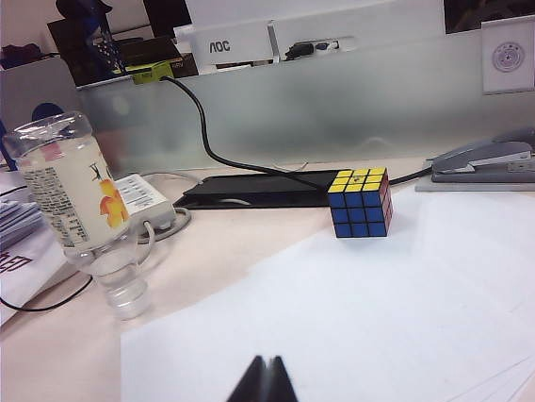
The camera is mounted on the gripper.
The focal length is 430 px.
If the image were mirrored left-to-right, which side would the white power strip be on relative to the stapler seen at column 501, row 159, left or right?
right
If the picture were rotated 90 degrees to the left, would the bottle seen at column 55, row 151 sit below or above the stapler?
below
If an editor dragged the two together until they overlapped, respecting occlusion by depth, which of the bottle seen at column 55, row 151 or the white power strip would stay fully visible?
the bottle
A vertical line starts at the photo's centre and slides sideways. To cross the white power strip before reaching a side edge, which way should it slide, right or left?
left
